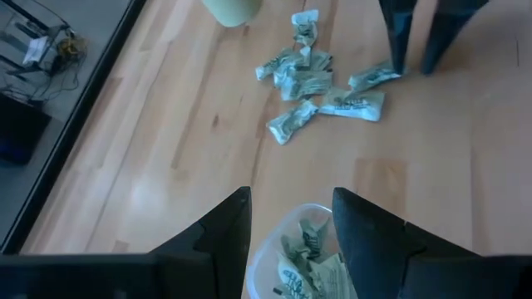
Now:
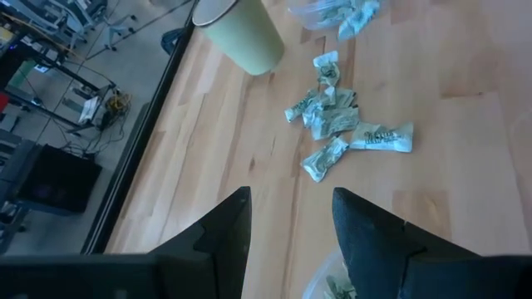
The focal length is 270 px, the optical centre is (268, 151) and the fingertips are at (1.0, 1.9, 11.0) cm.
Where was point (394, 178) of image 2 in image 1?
[358, 147]
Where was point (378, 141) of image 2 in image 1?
[347, 108]
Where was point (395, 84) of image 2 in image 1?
[374, 50]
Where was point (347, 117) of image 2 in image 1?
[320, 80]
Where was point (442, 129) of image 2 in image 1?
[412, 101]
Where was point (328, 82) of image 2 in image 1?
[305, 42]
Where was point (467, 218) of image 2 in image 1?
[421, 188]
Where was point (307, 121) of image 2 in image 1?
[277, 81]
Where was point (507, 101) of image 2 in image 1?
[479, 79]
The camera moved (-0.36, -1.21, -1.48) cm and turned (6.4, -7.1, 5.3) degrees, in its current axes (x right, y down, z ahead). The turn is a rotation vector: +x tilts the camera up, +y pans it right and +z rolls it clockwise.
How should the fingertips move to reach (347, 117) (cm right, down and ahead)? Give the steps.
In image 1: (320, 80)
Lens distortion: small
Corrected for the turn = (320, 80) rotated by (-6.4, 7.1, -5.3) degrees = (348, 104)
Parallax in y = 104 - 117 = -13 px
Pixels from centre = 104 - 151 = -47 px
Depth = (focal length * move down - pixels from centre * move ahead) / parallax = (270 * (-1.21) - (-47) * (-1.48)) / (-13) = (-326.7 - 69.56) / (-13) = -396.26 / (-13) = 30.5 cm
Right of the camera = (x - centre x) * depth / focal length = (347 - 268) * 30.5 / 270 = 8.9 cm
Down from the camera = (y - centre y) * depth / focal length = (117 - 151) * 30.5 / 270 = -3.8 cm
From the fingertips = (right, down, depth) - fingertips = (8.9, -3.8, 30.5) - (1.0, 1.9, 11.0) = (7.9, -5.7, 19.5) cm
Is that point where the fingertips would close? no
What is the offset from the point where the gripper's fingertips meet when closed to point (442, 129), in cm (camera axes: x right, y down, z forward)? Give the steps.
In image 1: (412, 101)
Lens distortion: small
Corrected for the turn = (412, 101) rotated by (-6.4, 7.1, -5.3) degrees = (451, 114)
Parallax in y = 114 - 129 = -15 px
Pixels from centre = 114 - 151 = -37 px
Depth = (focal length * move down - pixels from centre * move ahead) / parallax = (270 * (-1.21) - (-37) * (-1.48)) / (-15) = (-326.7 - 54.76) / (-15) = -381.46 / (-15) = 25.4 cm
Right of the camera: about 16.5 cm
Down from the camera: about -2.2 cm
From the fingertips = (right, down, depth) - fingertips = (16.5, -2.2, 25.4) - (1.0, 1.9, 11.0) = (15.5, -4.1, 14.4) cm
Is that point where the fingertips would close? no
